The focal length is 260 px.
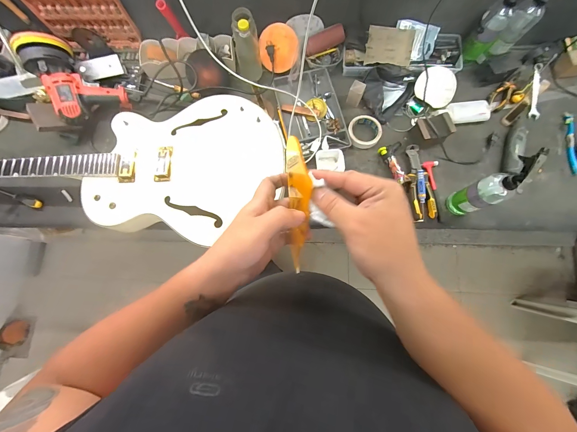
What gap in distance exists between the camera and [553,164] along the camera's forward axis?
0.716 metres

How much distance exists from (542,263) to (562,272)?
11.4 cm

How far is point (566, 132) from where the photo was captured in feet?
2.486

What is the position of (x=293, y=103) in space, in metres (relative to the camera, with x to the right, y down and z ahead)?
(0.014, -0.338, 0.771)

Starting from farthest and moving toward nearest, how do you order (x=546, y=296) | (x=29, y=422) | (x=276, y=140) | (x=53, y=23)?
1. (x=546, y=296)
2. (x=53, y=23)
3. (x=276, y=140)
4. (x=29, y=422)

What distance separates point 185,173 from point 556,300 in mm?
1866

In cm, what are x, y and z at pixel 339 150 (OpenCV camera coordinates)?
(14.1, -18.3, 71.3)

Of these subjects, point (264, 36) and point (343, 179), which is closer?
point (343, 179)

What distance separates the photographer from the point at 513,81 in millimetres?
791

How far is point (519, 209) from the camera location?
2.282ft

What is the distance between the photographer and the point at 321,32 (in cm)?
75.9

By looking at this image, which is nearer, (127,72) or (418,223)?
(418,223)

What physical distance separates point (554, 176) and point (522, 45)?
444 millimetres

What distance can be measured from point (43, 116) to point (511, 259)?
205.0 centimetres

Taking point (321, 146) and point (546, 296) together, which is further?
point (546, 296)

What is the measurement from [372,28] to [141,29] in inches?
26.57

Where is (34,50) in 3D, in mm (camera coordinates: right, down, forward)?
(-642, -419, 646)

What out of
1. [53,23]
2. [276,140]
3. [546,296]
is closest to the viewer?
[276,140]

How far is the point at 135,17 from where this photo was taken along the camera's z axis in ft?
2.378

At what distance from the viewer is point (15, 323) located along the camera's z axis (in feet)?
4.515

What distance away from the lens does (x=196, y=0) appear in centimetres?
66.3

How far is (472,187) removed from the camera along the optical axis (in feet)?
2.041

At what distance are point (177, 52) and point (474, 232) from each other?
1565 mm
